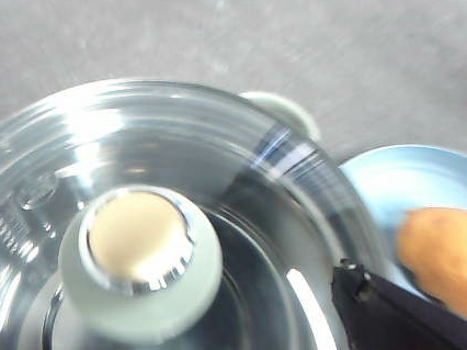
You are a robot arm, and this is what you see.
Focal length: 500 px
### How much further along its pointing direction must the tool tip go to reach the level of the plate near (x=397, y=179)? Roughly is fine.
29 cm

### left or right of the jaws: the plate near (x=397, y=179)
Right

### How far should the hand move laterally to line up with the potato? Roughly is fine.
Right: 20 cm

